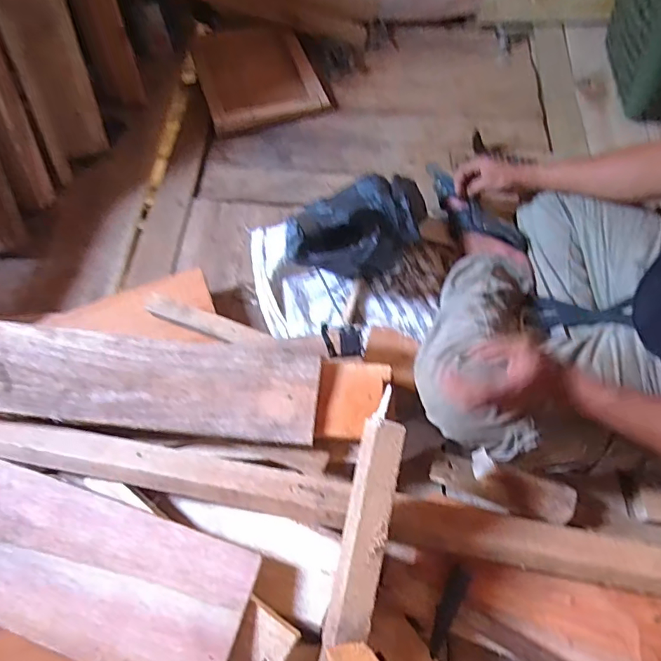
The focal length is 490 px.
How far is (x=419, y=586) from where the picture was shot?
27.17 inches

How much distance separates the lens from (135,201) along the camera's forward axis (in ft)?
3.488

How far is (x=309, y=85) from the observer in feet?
3.835

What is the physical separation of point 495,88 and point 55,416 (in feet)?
3.989

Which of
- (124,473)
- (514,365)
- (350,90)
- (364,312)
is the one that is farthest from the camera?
(350,90)

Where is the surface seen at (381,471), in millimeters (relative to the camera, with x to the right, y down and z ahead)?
(60, 165, 570)

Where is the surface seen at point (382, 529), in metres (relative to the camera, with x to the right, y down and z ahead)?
(0.060, 0.230, 0.562)

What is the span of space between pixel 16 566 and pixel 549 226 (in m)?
0.998

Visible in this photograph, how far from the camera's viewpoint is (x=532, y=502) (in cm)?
71.2

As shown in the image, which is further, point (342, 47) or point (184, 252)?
point (342, 47)

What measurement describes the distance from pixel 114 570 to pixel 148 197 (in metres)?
0.756

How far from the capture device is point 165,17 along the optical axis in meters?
1.180

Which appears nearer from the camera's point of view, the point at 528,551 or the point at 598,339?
the point at 528,551

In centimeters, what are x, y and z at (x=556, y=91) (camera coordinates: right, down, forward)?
(56.7, -60.1, 122.1)

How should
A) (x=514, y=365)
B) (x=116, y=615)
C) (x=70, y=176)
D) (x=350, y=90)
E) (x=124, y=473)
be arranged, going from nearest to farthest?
(x=514, y=365) < (x=116, y=615) < (x=124, y=473) < (x=70, y=176) < (x=350, y=90)

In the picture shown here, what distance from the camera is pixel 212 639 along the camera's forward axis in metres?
0.591

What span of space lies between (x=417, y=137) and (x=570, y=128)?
0.378m

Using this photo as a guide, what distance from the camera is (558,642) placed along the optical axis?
0.650 metres

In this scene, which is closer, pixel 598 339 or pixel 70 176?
pixel 598 339

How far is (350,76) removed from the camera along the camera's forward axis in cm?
120.5

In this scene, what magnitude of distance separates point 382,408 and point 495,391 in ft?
0.603

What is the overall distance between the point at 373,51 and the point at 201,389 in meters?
1.039

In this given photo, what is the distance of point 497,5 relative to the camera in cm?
126.7
